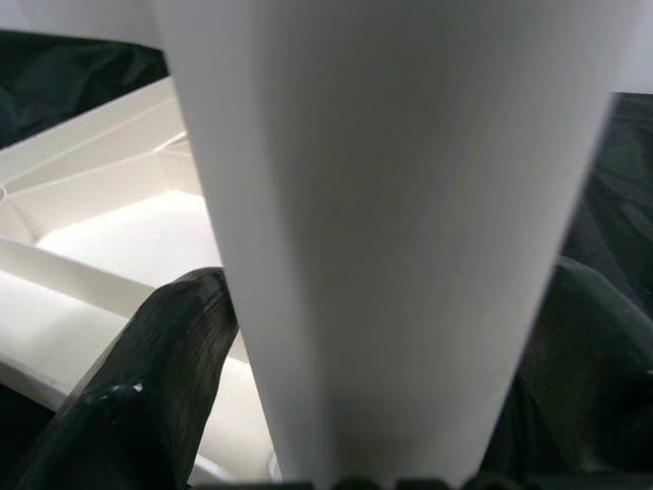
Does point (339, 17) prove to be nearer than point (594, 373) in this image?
Yes

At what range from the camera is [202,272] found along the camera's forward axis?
85mm

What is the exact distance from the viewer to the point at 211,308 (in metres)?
0.08

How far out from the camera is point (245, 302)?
64mm

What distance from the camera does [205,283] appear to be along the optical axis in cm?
8.0

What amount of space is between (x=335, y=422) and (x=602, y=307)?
1.85 inches

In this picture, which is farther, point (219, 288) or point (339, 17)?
point (219, 288)

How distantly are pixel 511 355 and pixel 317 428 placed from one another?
36 millimetres

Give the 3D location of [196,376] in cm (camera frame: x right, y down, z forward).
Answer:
(-2.2, 2.3, 6.8)

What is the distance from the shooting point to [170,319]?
0.223ft

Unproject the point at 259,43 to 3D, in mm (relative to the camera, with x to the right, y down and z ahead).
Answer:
(-7, -21, 45)

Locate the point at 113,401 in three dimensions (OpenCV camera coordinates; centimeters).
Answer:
(-2.9, 2.2, 5.6)

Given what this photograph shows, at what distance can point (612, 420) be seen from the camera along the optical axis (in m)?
0.06

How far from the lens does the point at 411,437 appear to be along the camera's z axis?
0.07 meters

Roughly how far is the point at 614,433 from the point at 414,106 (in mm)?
56

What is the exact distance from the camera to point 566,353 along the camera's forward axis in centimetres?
6.8

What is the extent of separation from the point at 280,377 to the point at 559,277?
5.1 centimetres

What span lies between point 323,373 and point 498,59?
0.05m

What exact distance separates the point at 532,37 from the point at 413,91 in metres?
0.02

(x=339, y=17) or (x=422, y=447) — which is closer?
(x=339, y=17)

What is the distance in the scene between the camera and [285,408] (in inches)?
2.88
